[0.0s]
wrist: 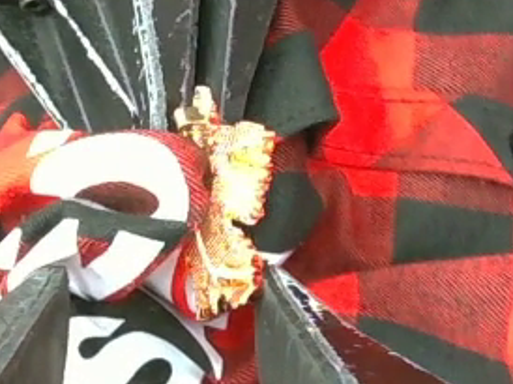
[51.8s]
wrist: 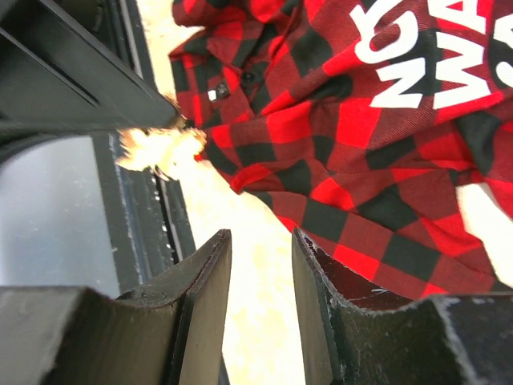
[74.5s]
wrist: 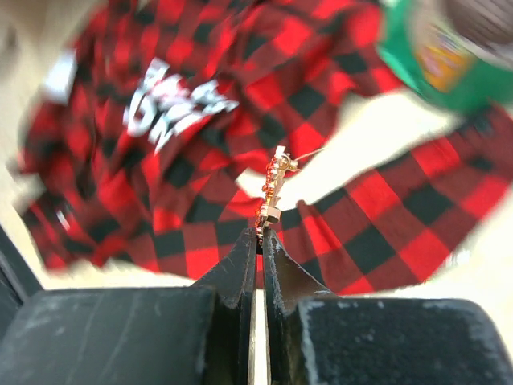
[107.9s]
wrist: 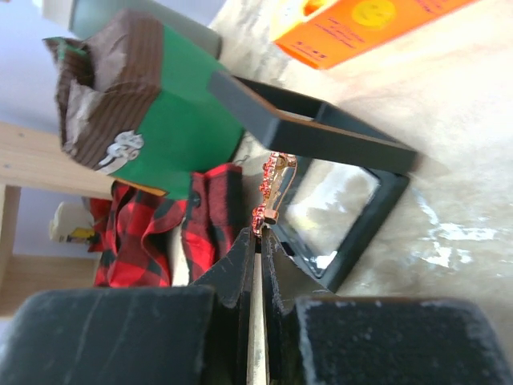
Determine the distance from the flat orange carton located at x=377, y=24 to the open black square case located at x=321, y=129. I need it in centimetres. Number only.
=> 8.2
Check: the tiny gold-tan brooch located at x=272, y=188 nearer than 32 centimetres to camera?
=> Yes.
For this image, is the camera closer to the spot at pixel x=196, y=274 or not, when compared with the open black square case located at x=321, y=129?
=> No.
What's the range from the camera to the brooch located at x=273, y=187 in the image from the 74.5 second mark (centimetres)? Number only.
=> 12.8
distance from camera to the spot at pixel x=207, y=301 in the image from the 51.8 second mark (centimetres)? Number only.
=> 8.7
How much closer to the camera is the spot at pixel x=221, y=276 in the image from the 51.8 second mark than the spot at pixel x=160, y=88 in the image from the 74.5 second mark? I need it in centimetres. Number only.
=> 25.2
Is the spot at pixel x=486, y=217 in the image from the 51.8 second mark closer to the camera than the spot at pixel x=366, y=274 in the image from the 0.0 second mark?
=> No.
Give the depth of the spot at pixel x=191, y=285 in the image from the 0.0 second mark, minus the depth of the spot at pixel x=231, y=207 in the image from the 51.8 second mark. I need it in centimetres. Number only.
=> -21.0
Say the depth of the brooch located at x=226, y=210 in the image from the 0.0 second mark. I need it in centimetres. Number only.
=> 14.5
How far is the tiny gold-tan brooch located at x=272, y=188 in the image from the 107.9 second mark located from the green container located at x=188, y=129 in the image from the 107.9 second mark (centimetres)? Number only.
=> 13.0
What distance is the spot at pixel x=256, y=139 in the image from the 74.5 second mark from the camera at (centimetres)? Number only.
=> 37.8
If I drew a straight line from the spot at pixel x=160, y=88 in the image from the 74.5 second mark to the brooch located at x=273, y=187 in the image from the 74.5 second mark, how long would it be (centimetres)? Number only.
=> 28.6
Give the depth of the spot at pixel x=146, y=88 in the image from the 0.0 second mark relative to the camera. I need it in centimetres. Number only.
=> 15.0
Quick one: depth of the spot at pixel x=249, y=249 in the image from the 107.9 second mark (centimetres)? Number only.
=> 11.2
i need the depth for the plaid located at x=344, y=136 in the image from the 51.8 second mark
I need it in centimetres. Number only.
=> 24.0
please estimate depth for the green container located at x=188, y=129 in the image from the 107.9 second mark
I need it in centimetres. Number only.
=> 23.5
